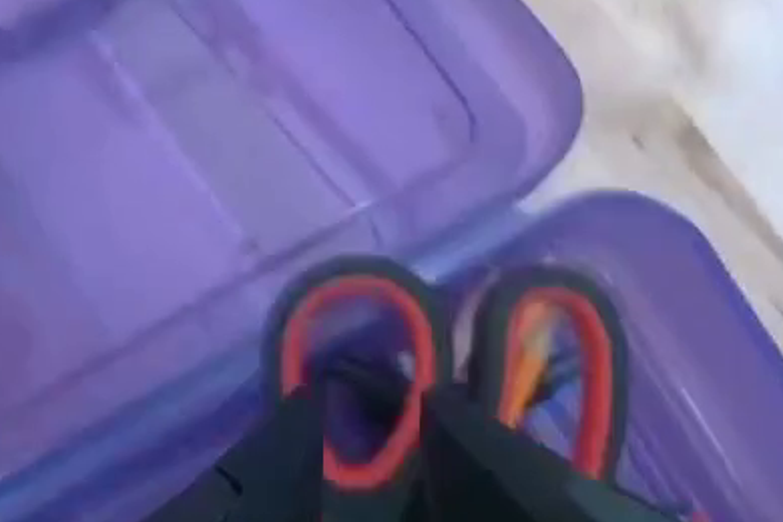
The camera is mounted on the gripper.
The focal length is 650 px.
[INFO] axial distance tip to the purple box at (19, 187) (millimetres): 99
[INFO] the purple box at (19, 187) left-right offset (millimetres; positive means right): -99
